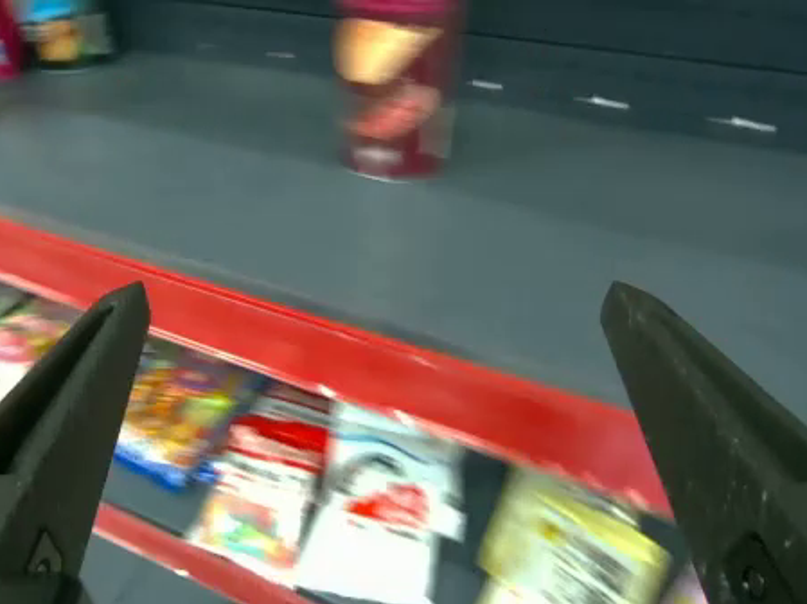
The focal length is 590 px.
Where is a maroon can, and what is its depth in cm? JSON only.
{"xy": [398, 35], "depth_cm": 33.2}
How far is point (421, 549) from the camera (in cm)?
62.4
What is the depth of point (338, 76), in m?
0.542
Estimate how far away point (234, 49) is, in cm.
57.3
